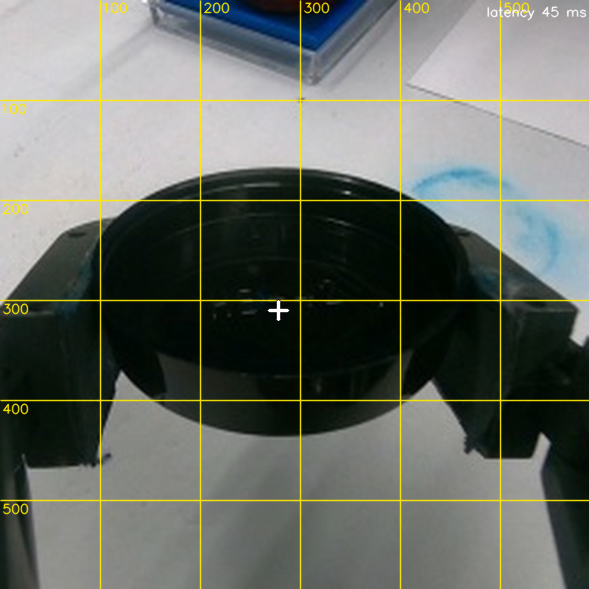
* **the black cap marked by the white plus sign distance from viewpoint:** 10.2 cm
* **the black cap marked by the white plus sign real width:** 5.8 cm
